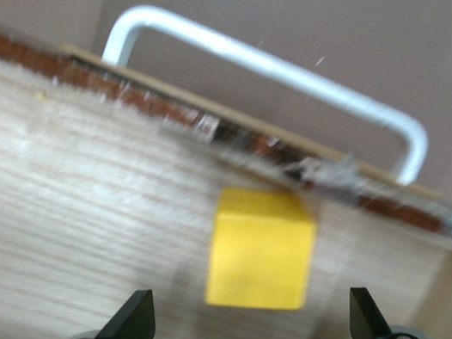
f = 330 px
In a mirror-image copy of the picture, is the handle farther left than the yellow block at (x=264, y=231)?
no
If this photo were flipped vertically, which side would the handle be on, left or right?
left
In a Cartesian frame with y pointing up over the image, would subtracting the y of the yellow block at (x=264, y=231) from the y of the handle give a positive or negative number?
positive
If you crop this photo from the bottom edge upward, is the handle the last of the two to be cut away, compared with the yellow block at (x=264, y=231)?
yes
